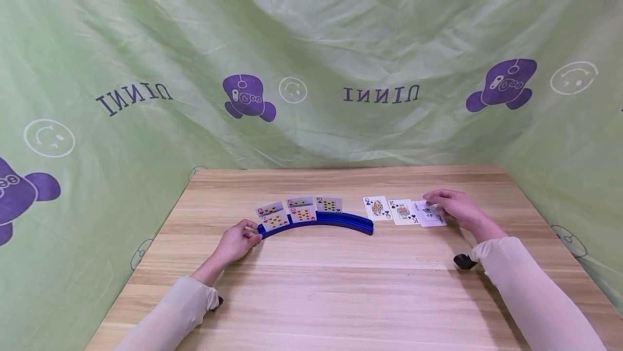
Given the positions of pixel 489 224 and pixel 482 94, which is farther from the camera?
pixel 482 94

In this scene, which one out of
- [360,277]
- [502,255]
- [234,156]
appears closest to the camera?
[502,255]

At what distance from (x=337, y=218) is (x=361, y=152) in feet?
0.81

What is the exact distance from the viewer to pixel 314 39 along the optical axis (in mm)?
450

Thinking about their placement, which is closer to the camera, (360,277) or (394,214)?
(360,277)

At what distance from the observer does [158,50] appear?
0.51 metres

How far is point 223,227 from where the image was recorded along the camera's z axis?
2.060 ft

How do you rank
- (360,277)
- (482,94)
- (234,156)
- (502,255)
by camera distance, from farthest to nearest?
(234,156) → (482,94) → (360,277) → (502,255)

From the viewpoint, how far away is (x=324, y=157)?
2.317 feet

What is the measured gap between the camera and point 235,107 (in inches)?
23.35

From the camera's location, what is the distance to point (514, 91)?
1.768ft

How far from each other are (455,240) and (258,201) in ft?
1.75

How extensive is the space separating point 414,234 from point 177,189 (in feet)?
2.32

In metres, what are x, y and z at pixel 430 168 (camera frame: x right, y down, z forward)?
(0.372, -0.025, 0.715)

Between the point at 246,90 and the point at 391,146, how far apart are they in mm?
440

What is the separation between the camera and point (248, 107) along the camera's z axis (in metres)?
0.59

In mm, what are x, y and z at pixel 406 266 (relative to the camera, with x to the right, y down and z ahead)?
(213, 225, 508)

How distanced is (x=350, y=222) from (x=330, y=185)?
169mm

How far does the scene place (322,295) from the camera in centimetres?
47.6

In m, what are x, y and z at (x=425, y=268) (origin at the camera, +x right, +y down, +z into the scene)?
(0.250, 0.226, 0.500)

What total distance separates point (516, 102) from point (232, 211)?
31.84 inches

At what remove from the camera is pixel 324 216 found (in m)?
0.59

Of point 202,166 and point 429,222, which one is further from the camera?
point 202,166
